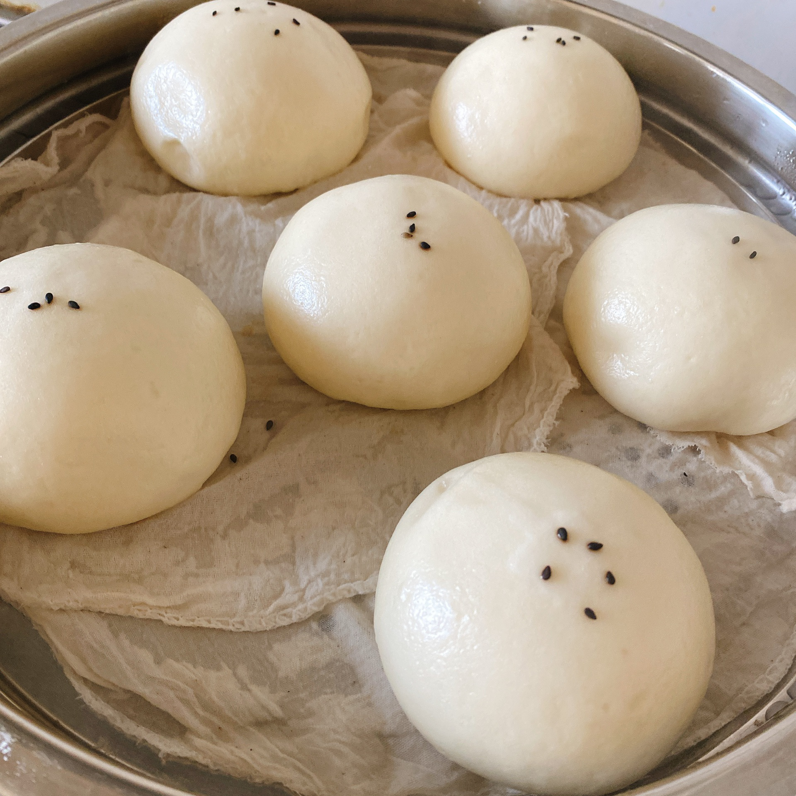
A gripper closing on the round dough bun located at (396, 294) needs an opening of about 3.1 inches.
